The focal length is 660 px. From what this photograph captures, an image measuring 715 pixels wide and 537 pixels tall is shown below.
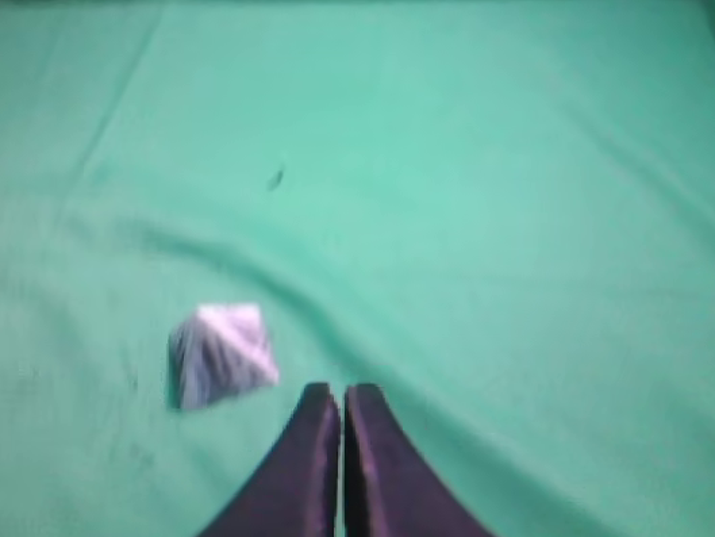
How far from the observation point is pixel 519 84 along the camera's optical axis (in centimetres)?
47.7

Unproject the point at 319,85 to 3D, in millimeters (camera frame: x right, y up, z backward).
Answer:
(-28, 135, -485)

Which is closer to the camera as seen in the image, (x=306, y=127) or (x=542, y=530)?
(x=542, y=530)

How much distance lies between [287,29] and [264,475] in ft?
1.575

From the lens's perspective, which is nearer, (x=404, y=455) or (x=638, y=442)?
(x=404, y=455)

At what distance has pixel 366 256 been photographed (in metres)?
0.417

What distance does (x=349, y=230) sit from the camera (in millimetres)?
426

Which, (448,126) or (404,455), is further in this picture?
(448,126)

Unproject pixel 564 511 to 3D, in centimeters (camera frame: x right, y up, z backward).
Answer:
(10.3, -12.1, -34.4)

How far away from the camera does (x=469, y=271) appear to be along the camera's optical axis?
41.0 centimetres

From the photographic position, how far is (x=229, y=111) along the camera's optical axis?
476 mm

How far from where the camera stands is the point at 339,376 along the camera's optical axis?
0.379 metres

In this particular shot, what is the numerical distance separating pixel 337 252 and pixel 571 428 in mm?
168

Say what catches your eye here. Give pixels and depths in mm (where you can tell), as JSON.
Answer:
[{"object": "pyramid", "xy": [220, 353]}, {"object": "bench", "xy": [514, 203], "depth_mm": 431}]

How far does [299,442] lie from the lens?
3.66 inches

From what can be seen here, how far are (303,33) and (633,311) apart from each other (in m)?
0.313

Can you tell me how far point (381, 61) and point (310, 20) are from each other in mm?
72

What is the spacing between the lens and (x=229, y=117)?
47.3 cm
